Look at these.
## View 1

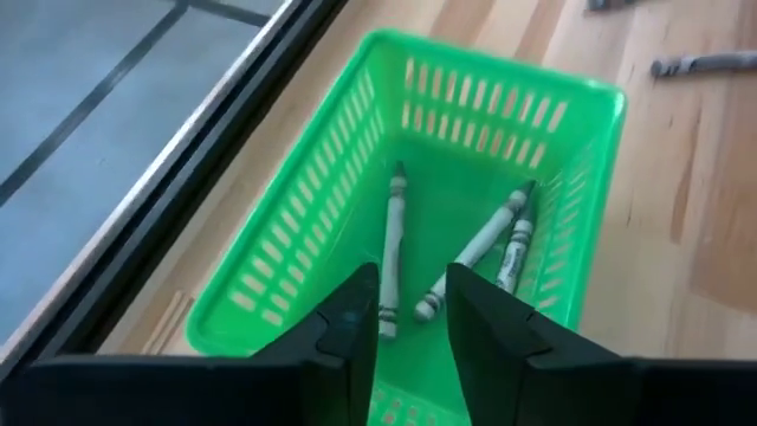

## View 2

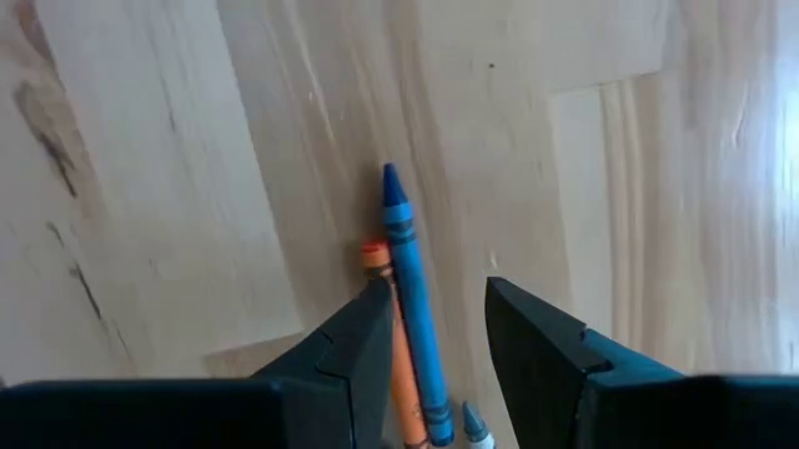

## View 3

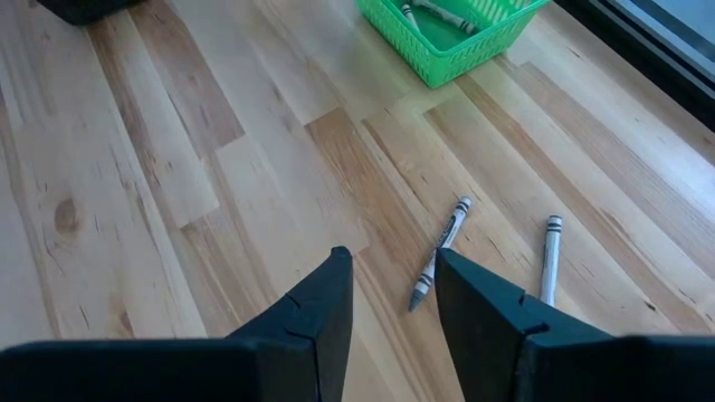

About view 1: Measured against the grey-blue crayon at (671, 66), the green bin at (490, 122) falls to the left in the image.
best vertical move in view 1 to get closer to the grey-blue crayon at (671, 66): up
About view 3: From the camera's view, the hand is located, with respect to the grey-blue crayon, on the left.
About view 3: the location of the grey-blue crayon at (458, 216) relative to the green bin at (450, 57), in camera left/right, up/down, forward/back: 0.4 cm to the right, 11.7 cm down and 0.4 cm back
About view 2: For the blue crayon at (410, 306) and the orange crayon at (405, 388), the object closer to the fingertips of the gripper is the blue crayon.
